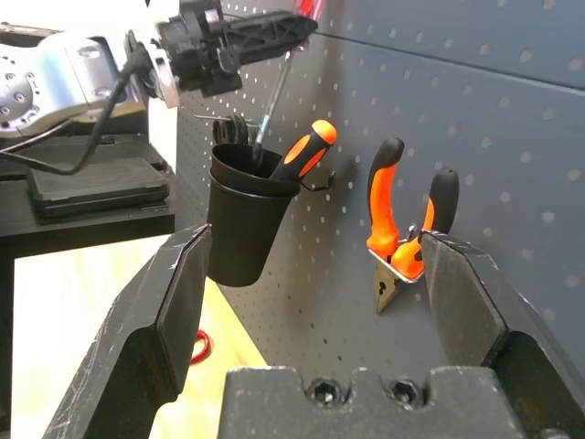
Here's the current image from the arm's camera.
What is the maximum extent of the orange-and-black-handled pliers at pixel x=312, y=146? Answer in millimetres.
About 59 mm, I think.
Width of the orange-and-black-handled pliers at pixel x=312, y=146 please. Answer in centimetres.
Looks like 2.3 cm.
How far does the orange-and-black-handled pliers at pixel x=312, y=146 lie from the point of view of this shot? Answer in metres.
0.284 m, roughly.
